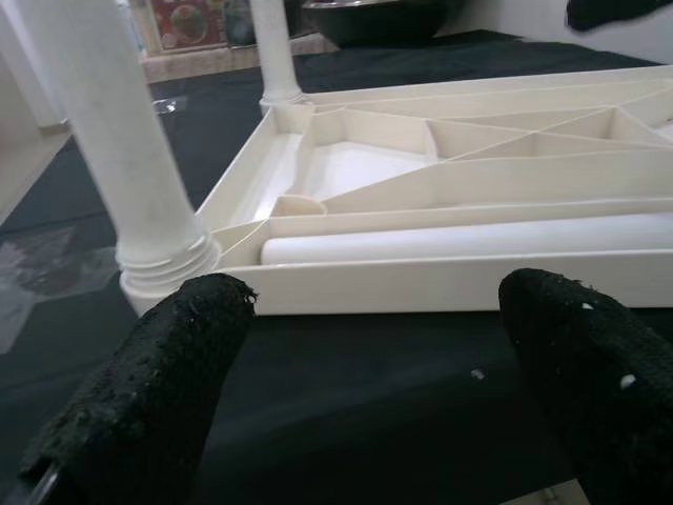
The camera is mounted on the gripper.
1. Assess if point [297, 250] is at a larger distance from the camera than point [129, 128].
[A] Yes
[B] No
[A]
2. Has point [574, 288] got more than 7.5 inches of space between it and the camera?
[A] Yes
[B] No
[B]
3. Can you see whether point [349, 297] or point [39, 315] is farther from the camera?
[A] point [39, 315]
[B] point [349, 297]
[A]
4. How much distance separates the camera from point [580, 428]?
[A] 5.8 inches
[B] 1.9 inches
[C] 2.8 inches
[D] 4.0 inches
[C]
